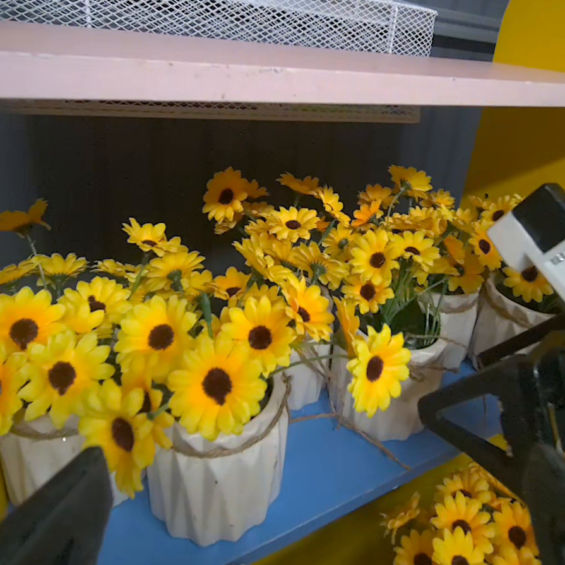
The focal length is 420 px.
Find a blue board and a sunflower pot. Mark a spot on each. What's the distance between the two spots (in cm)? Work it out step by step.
Blue board: at (334, 471), depth ≈ 31.2 cm
Sunflower pot: at (212, 482), depth ≈ 24.0 cm
Offset across the image ≈ 8.0 cm
Depth offset = 31.2 - 24.0 = 7.2 cm
Distance = √(offset across the image² + depth offset²) = √(8.0² + 7.2²) = 10.8 cm
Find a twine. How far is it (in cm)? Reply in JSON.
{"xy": [187, 453], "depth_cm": 23.7}
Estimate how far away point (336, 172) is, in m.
0.60
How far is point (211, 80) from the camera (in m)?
0.15
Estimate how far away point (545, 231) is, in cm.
23.7
